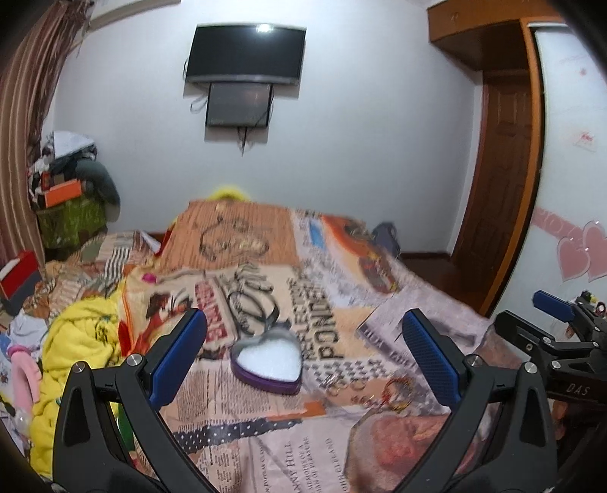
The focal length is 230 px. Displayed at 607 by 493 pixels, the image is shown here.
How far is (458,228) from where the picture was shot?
1972mm

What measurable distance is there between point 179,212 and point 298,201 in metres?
0.86

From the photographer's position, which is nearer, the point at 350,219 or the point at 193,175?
the point at 350,219

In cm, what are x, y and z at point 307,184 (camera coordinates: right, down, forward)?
(2.3, -41.9, 159.1)

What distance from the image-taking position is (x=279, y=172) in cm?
151.7

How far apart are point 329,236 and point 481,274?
173.4 centimetres

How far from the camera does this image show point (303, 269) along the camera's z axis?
646 mm

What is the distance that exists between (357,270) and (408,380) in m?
0.42

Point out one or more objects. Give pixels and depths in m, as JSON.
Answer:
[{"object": "bed", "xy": [436, 315], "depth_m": 0.411}]

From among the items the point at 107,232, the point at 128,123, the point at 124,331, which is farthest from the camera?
the point at 107,232

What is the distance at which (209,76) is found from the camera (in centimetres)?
107.7

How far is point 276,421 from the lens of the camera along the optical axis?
215 mm

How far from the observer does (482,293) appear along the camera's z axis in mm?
1612

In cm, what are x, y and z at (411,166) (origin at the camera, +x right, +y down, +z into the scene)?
(87.1, -63.2, 167.9)

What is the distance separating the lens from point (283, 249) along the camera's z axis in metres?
0.74

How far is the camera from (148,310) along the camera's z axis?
1.379ft

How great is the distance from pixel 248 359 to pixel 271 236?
54.7 cm

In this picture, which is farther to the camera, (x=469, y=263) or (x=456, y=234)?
(x=456, y=234)
